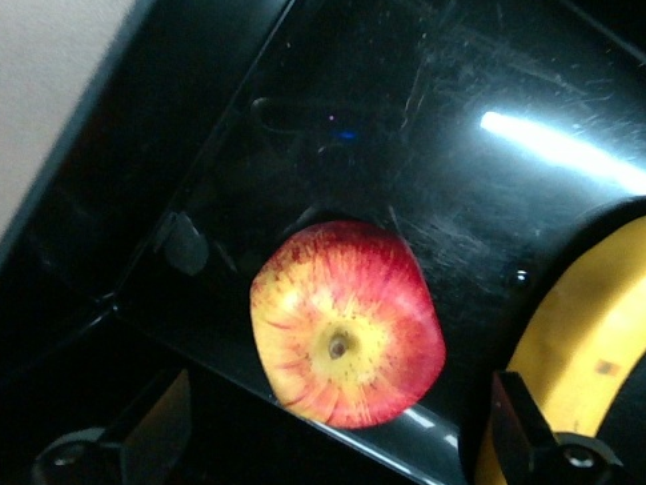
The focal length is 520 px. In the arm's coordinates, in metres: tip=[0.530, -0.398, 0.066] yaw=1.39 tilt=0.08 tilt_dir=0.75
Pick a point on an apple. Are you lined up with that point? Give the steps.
Apple: pixel (346, 328)
Spot straight below the gripper: (340, 396)
Gap right in the picture ≈ 0.003 m
Gap up in the picture ≈ 0.023 m
Picture right, in the arm's axes = (cos(yaw), sin(yaw)) = (cos(1.39), sin(1.39)) = (0.180, 0.984)
Picture up, in the arm's axes = (-sin(yaw), cos(yaw)) = (-0.984, 0.180)
Move = gap right × picture right + gap up × picture up = 0.003 × (0.180, 0.984) + 0.023 × (-0.984, 0.180) = (-0.022, 0.007) m
New position = tip + move = (0.530, -0.398) + (-0.022, 0.007) = (0.508, -0.391) m
Distance to move = √((-0.022)² + 0.007²) = 0.023 m
Lined up (within 0.02 m)? 0.023 ≥ 0.02, so no
